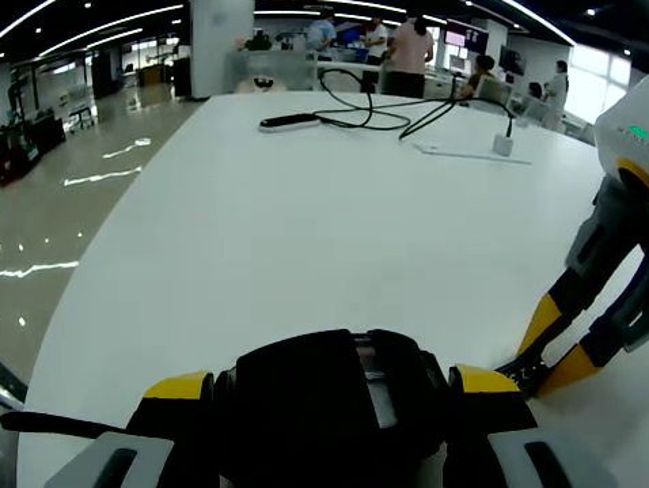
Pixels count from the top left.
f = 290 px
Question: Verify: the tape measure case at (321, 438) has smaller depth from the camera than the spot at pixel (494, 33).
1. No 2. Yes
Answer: 2

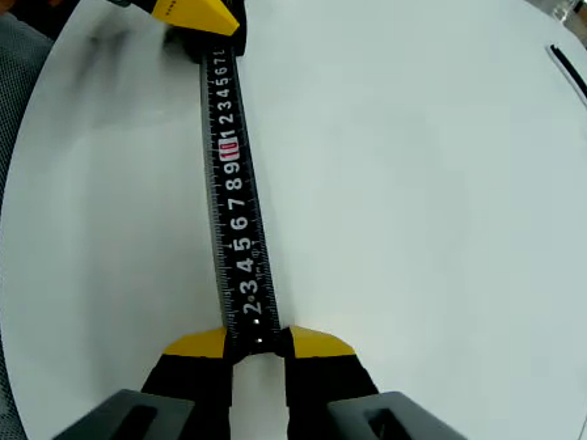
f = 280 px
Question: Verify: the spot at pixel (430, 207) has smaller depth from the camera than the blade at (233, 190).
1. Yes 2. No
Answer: 2

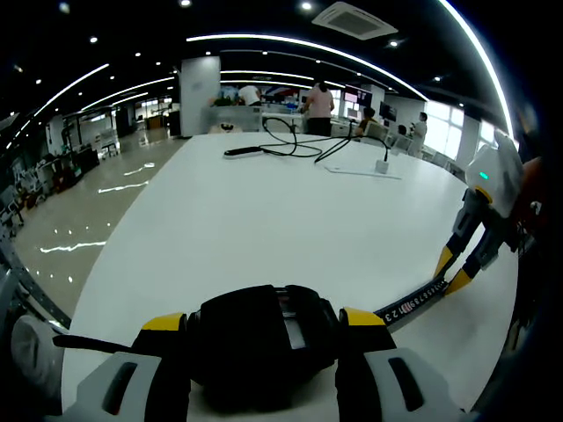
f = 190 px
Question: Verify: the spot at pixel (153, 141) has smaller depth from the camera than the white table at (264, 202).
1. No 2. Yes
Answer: 1

